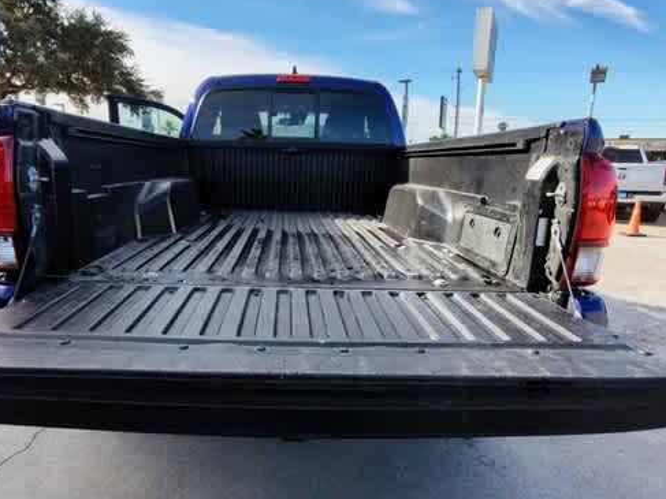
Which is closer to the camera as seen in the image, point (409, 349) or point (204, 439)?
point (409, 349)

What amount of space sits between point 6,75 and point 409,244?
32.4 meters

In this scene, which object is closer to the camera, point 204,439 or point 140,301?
point 140,301

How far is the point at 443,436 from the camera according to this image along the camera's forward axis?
4.74ft

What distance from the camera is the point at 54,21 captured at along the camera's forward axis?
1064 inches

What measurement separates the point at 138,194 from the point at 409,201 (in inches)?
80.1

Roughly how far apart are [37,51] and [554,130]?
31.9 m

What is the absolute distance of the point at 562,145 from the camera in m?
2.07

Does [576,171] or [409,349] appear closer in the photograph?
[409,349]

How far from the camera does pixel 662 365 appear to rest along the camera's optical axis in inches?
61.1

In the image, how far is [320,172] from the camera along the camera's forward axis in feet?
16.0

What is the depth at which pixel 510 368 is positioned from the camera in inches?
57.4

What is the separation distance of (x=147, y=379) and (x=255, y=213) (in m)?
3.42

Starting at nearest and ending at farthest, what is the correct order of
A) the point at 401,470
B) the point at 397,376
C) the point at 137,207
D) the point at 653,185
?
the point at 397,376 → the point at 401,470 → the point at 137,207 → the point at 653,185

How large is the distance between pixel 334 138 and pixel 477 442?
3.22m

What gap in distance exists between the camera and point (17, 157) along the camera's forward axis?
1827mm

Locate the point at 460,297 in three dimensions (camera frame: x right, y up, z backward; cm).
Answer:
(56, -21, -215)

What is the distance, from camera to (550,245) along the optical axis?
214 centimetres

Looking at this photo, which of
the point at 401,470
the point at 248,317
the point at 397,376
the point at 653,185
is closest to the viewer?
the point at 397,376

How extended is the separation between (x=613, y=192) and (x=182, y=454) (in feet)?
7.61

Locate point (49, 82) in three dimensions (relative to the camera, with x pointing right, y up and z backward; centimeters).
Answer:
(-1700, 1002, -2719)

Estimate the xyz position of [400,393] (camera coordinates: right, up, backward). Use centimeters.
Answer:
(19, -41, -137)

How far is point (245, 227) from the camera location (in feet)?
12.5
